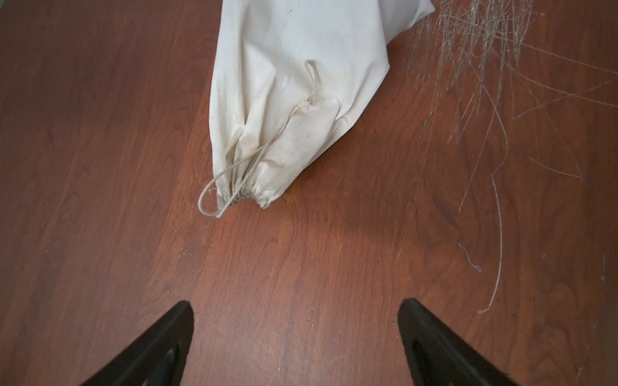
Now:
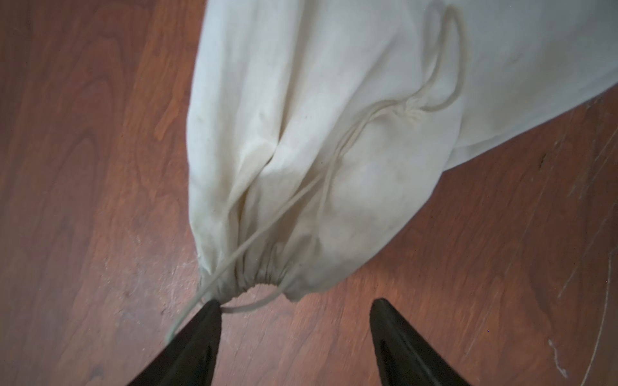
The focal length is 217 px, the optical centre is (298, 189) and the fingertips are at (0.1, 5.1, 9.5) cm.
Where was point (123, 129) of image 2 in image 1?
[187, 150]
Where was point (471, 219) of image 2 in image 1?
[383, 167]
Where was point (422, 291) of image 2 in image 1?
[358, 217]
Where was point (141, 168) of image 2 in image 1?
[194, 168]
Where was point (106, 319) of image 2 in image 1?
[174, 253]
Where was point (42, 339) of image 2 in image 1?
[142, 269]
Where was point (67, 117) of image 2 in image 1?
[162, 149]
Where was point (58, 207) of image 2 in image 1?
[155, 194]
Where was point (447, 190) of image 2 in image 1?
[364, 151]
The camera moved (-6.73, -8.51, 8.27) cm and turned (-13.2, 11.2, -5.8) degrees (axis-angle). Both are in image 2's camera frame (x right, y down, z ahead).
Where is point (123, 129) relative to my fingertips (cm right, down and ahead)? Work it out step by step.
Match in image 1: (187, 150)
Lens distortion: small
Without the rotation = (187, 150) rotated by (13.2, -11.2, 5.8) degrees = (122, 69)
Shift in y = 69 - 129 = -60 px
Pixels from centre = 69 - 189 = -120 px
Depth = (focal length * move down - pixels from centre * move ahead) / shift = (217 * (-8.51) - (-120) * 8.27) / (-60) = (-1846.67 - (-992.4)) / (-60) = -854.27 / (-60) = 14.2 cm
Right of the camera ≈ -11.4 cm
Down from the camera ≈ -3.7 cm
Offset = (right, down, depth) - fingertips = (-11.4, -3.7, 14.2) - (0.1, 5.1, 9.5) = (-11.5, -8.8, 4.7) cm
If I closed now, would that point be between the fingertips? no
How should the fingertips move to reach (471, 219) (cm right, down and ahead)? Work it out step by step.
Match in image 1: (383, 167)
Lens distortion: small
Without the rotation = (383, 167) rotated by (13.2, -11.2, 5.8) degrees = (344, 124)
Shift in x = 344 - 471 = -127 px
Pixels from centre = 344 - 298 = 46 px
Depth = (focal length * move right - pixels from centre * move ahead) / shift = (217 * (-6.73) - 46 * 8.27) / (-127) = (-1460.41 - 380.42) / (-127) = -1840.83 / (-127) = 14.5 cm
Right of the camera ≈ 11.7 cm
Down from the camera ≈ 1.9 cm
Offset = (right, down, depth) - fingertips = (11.7, 1.9, 14.5) - (0.1, 5.1, 9.5) = (11.6, -3.2, 5.0) cm
If I closed now, would that point be between the fingertips? no
